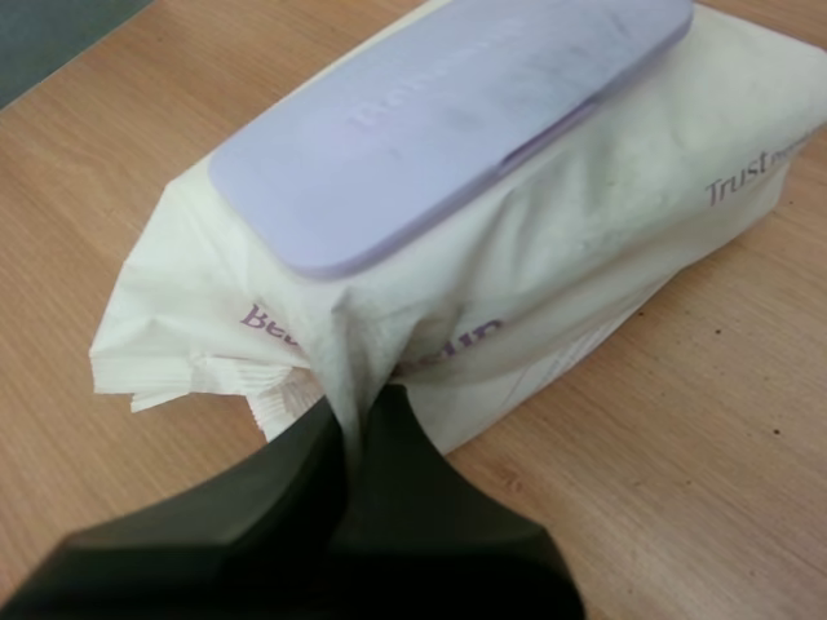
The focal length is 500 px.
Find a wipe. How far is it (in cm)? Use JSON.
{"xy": [500, 297], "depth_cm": 11.5}
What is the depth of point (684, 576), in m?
0.136
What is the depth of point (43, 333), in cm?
20.3
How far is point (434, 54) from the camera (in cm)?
12.6
